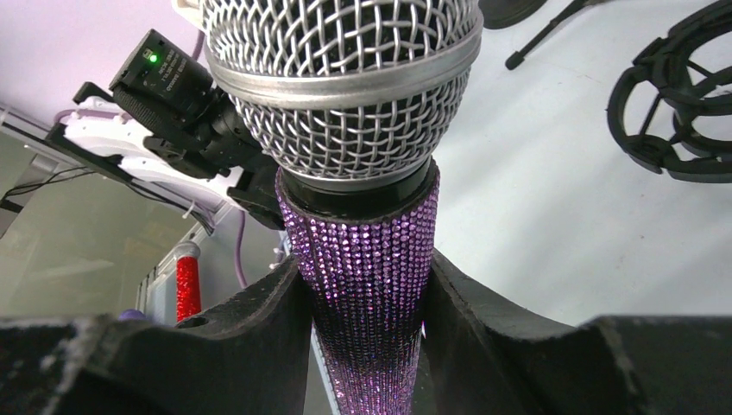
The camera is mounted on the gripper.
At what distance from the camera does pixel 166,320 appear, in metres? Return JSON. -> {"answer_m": 0.737}
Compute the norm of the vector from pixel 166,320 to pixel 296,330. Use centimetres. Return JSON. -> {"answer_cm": 76.5}
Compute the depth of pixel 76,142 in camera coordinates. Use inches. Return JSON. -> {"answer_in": 18.1}
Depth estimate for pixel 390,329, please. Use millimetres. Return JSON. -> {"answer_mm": 108}
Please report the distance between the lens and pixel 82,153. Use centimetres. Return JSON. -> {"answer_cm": 47.2}
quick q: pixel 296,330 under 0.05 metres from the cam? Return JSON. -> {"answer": false}
